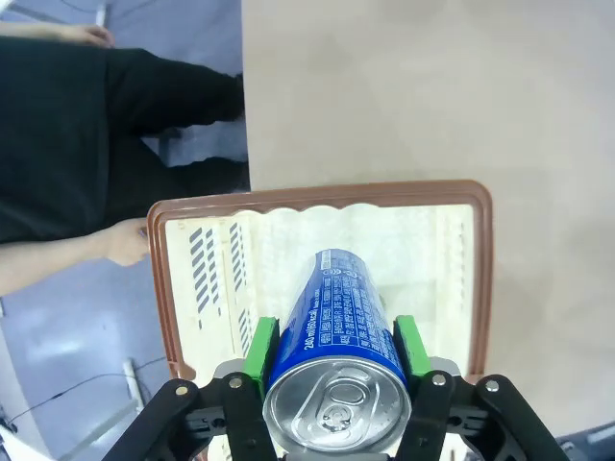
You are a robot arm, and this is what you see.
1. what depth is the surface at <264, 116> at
43.4 cm
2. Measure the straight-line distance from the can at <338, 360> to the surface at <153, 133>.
81.6 cm
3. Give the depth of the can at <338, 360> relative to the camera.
9.7 cm
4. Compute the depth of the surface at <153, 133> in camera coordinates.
76.2 cm
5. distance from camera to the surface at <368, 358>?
9.8 cm
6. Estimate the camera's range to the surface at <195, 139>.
132.5 cm
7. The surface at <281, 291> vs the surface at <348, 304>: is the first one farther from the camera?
yes
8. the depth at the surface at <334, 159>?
42.1 cm
